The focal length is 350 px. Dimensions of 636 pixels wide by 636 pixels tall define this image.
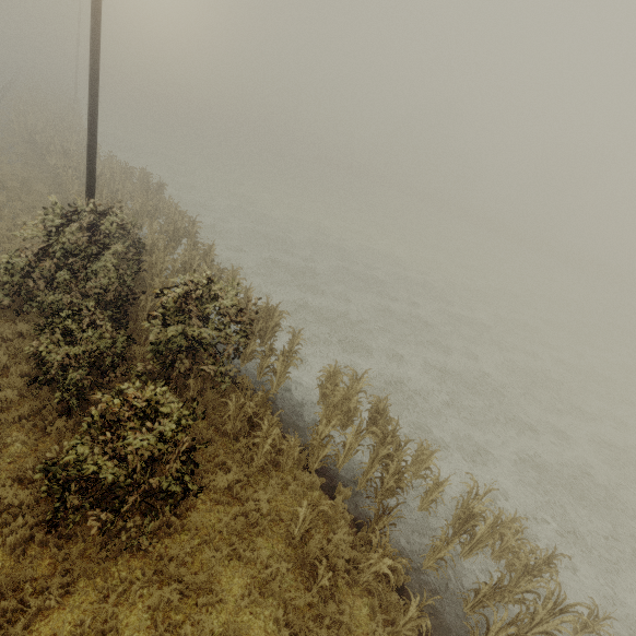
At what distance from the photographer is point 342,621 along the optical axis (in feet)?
21.7

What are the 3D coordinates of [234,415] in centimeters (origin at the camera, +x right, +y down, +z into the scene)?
(-216, 251, 896)

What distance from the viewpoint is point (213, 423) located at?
9.44 meters

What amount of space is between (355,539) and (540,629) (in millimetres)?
3781

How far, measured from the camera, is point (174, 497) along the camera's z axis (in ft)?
23.0

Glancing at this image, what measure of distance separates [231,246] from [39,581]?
1783 centimetres

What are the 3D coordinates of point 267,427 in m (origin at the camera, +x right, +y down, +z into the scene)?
(-1.23, 2.64, 8.41)

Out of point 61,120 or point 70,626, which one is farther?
point 61,120

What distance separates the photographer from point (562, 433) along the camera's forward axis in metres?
14.9

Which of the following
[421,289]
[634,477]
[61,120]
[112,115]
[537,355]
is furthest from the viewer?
[112,115]

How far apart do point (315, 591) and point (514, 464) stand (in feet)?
29.0

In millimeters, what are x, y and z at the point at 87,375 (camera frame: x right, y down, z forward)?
(-5420, 1342, 8092)

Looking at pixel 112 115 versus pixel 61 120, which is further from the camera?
pixel 112 115

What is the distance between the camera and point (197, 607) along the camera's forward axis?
6221 millimetres

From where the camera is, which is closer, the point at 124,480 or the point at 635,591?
the point at 124,480

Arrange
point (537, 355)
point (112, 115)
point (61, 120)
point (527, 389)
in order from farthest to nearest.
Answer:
1. point (112, 115)
2. point (61, 120)
3. point (537, 355)
4. point (527, 389)

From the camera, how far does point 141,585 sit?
603cm

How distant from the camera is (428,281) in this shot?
26937mm

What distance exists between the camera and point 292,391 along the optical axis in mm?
11858
